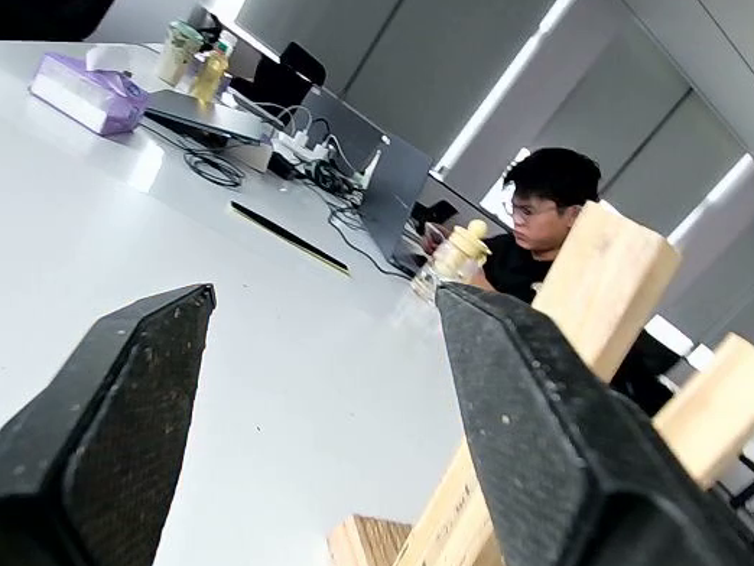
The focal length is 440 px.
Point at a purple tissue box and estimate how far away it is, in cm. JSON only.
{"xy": [101, 100], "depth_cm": 54.2}
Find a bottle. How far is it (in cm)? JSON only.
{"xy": [458, 259], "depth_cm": 84.3}
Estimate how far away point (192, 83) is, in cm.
112.7
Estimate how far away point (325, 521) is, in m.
0.265
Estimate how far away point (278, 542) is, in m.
0.235
